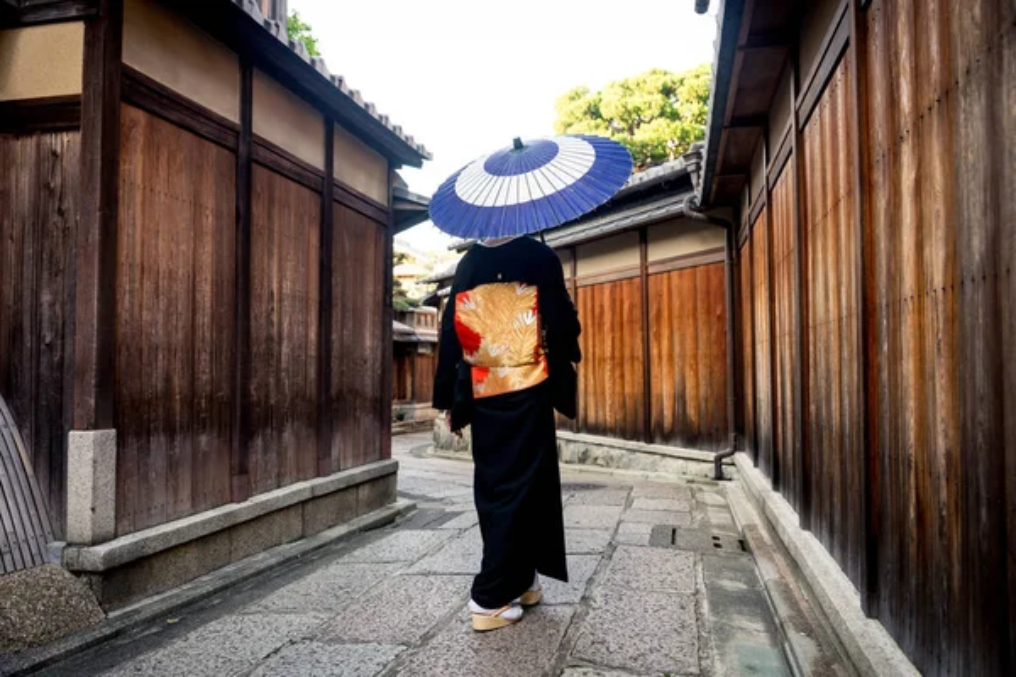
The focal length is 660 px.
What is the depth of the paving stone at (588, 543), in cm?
553.5
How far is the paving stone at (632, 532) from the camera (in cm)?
582.4
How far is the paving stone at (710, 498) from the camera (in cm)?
768.0
